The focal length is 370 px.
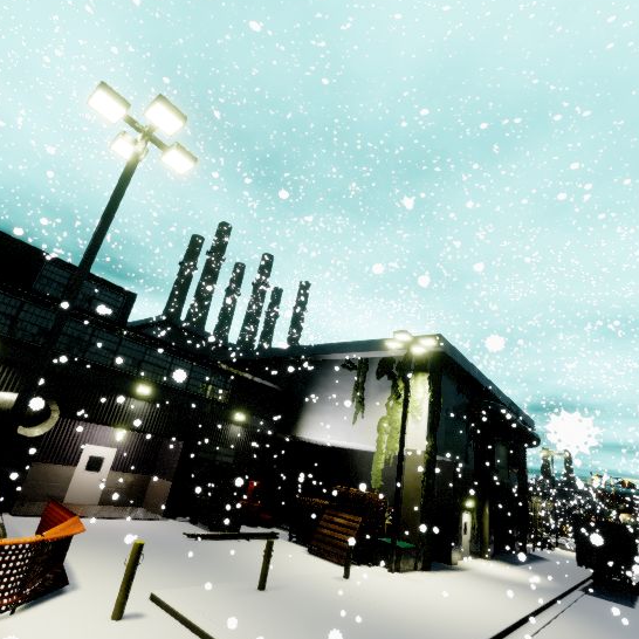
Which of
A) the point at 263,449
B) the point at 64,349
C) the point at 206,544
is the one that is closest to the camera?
the point at 206,544

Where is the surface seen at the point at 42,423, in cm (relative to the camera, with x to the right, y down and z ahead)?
(-762, 289, 1016)

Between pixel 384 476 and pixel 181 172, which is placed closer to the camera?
pixel 181 172

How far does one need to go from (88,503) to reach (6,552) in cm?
1222

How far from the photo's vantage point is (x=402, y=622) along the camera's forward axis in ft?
31.7

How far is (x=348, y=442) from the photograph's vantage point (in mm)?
21646

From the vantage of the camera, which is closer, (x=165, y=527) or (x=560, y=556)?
(x=165, y=527)

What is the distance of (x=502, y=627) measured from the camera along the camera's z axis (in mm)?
10682

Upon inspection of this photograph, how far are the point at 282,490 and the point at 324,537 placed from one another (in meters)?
10.4

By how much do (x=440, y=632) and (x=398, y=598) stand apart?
2361 millimetres

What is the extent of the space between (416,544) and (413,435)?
4613 millimetres

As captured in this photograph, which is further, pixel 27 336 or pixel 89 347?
pixel 89 347

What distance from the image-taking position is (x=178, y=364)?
1892cm

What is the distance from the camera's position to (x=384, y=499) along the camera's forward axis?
17761 millimetres

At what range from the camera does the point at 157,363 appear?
59.3 feet

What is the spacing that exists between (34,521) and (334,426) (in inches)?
561

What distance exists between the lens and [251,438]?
21820mm

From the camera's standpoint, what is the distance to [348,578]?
12.7 meters

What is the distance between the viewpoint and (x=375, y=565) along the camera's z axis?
1564 centimetres

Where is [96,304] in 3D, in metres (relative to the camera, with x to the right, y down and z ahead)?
(-11.44, -0.67, 19.01)

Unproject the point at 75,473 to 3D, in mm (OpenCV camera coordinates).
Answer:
(-10916, 6952, 16516)

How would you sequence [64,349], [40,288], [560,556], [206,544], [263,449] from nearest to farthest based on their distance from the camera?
1. [206,544]
2. [64,349]
3. [40,288]
4. [263,449]
5. [560,556]

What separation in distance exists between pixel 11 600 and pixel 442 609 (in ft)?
36.5
